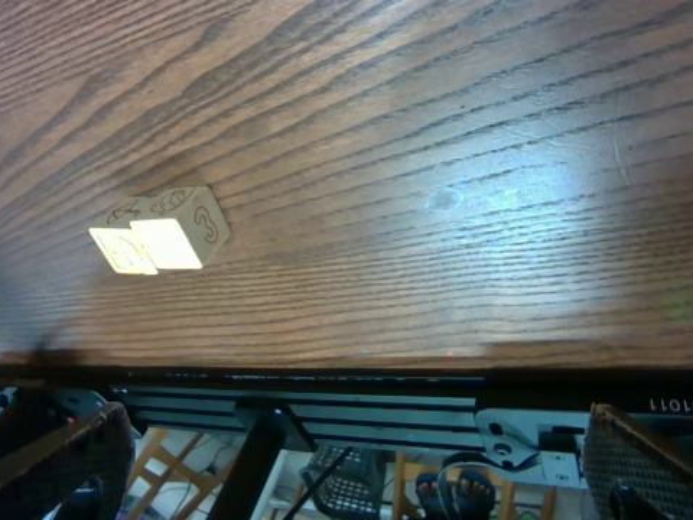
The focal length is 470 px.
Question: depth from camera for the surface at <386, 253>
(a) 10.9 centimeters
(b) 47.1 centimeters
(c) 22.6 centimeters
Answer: c

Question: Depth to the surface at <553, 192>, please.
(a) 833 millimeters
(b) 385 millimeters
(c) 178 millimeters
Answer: c

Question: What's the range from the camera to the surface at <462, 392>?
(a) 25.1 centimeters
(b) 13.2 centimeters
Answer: a

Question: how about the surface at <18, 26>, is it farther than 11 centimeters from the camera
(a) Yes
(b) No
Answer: a

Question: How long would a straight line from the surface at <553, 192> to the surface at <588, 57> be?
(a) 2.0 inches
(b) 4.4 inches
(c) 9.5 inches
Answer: a

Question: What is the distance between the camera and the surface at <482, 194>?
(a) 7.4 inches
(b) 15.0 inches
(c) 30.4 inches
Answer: a

